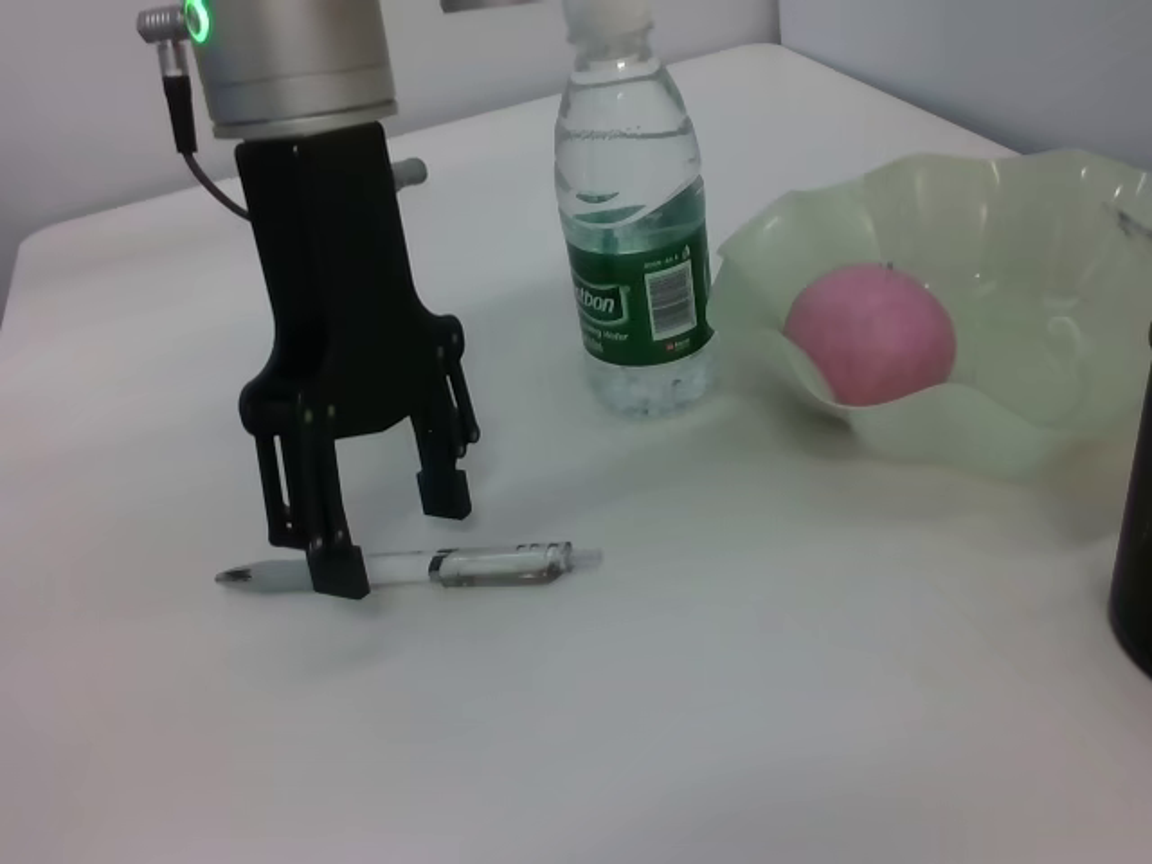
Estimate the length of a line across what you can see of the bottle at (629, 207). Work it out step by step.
Real size: about 5.9 cm
Opposite edges: (558, 212), (704, 202)
Apparent size = sqrt((704 - 558)^2 + (212 - 202)^2) = 146 px
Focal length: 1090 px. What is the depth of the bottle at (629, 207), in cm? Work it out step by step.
Distance from the camera = focal length * real size / apparent size = 1090 * 5.9 / 146 = 44.0 cm
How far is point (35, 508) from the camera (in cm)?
49.2
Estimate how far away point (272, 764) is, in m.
0.35
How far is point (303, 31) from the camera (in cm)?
30.9
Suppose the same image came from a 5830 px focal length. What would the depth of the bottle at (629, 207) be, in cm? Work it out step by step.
Distance from the camera = focal length * real size / apparent size = 5830 * 5.9 / 146 = 235.6 cm
